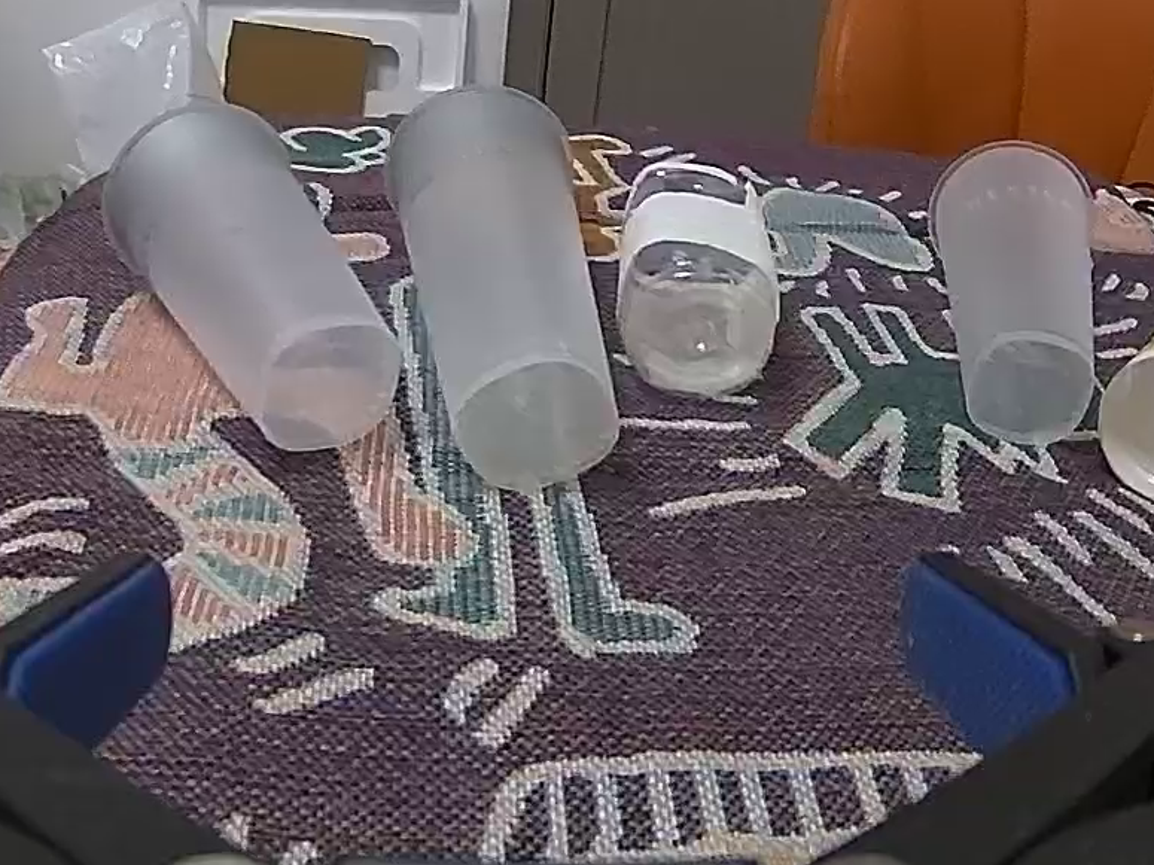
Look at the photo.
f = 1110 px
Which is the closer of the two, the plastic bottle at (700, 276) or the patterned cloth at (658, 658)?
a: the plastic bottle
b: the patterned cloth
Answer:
b
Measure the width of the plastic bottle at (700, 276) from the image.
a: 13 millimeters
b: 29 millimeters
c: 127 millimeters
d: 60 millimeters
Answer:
d
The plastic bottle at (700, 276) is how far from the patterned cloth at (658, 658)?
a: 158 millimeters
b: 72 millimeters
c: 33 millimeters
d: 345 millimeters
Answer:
a
